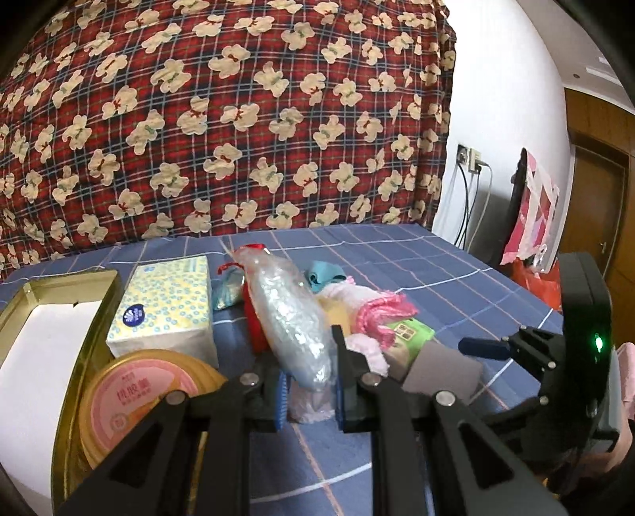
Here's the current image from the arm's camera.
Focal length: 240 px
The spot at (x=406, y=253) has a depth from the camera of 46.9 cm.
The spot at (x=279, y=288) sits 8.6 cm from the camera.
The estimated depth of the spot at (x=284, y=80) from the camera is 36.8 cm.
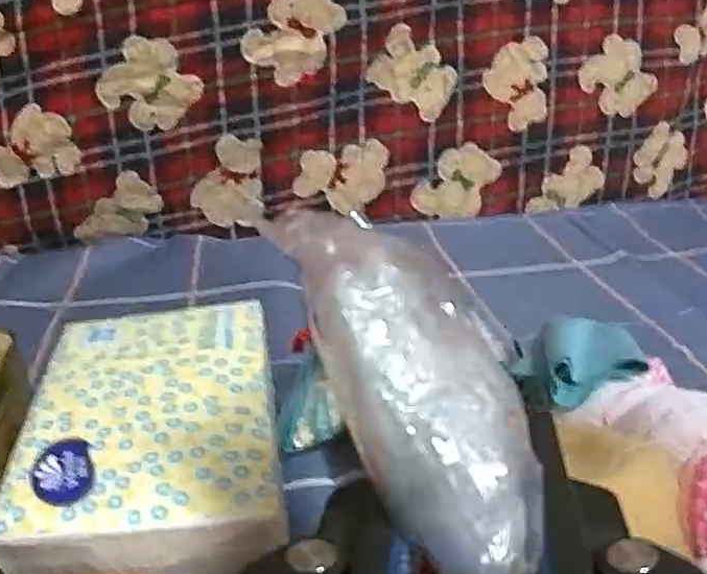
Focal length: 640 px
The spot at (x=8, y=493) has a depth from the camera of 16.6 cm.
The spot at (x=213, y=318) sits 25.6 cm from the camera.
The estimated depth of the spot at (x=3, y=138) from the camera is 41.1 cm.
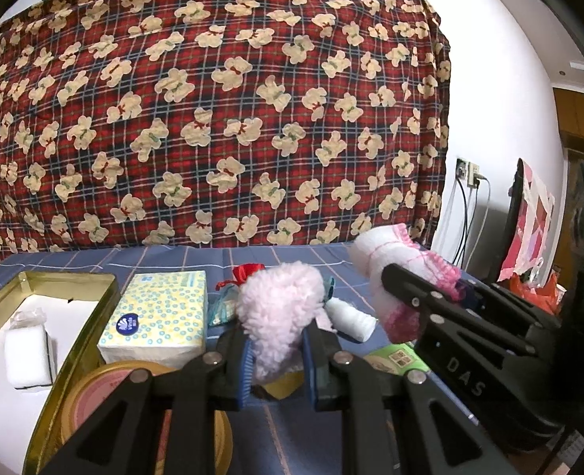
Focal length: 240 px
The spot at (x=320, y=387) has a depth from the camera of 6.5 cm.
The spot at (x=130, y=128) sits 33.9 cm from the camera.
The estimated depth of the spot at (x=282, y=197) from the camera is 51.2 cm.
